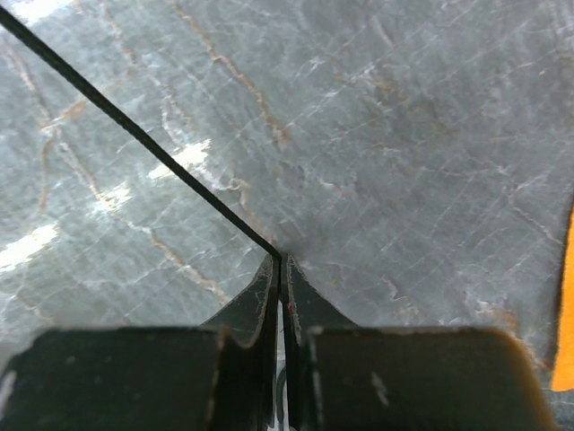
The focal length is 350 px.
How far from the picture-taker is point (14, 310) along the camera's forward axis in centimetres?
15.6

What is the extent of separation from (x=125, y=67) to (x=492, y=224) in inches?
6.30

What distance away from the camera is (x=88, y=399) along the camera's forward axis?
0.100ft

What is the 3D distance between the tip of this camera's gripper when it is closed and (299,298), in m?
0.052

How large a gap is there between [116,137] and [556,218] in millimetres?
187

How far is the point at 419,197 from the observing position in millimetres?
146

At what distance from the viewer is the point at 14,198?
0.135m

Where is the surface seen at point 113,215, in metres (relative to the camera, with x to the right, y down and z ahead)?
(-0.069, 0.000, 0.141)

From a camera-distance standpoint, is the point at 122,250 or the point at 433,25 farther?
the point at 122,250

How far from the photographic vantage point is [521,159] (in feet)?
0.465

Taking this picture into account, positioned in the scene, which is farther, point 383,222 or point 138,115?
point 383,222

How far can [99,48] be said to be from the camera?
116mm

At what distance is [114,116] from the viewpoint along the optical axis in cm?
12.5

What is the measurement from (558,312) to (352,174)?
0.443ft

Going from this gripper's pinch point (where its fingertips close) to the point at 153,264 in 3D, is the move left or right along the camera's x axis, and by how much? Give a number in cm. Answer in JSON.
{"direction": "left", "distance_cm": 5.5}

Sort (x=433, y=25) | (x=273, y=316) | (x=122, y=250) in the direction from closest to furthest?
1. (x=273, y=316)
2. (x=433, y=25)
3. (x=122, y=250)

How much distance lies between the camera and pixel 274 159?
5.34 inches

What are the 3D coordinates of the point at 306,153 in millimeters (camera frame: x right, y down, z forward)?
(8, -24, 136)

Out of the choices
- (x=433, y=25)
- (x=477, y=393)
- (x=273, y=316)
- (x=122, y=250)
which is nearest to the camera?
(x=477, y=393)

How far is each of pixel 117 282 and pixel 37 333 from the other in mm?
50

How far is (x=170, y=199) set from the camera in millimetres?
140

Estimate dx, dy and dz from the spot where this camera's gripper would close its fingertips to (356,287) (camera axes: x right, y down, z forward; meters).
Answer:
(0.035, 0.012, 0.014)

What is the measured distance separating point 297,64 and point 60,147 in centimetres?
9.2

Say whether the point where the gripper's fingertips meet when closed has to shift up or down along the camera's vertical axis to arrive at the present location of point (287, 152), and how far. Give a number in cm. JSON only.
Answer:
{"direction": "up", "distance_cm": 4.5}

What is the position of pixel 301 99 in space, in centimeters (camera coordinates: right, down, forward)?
(0.6, -4.2, 12.7)

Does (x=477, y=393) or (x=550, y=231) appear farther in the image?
(x=550, y=231)

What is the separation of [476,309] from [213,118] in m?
0.153
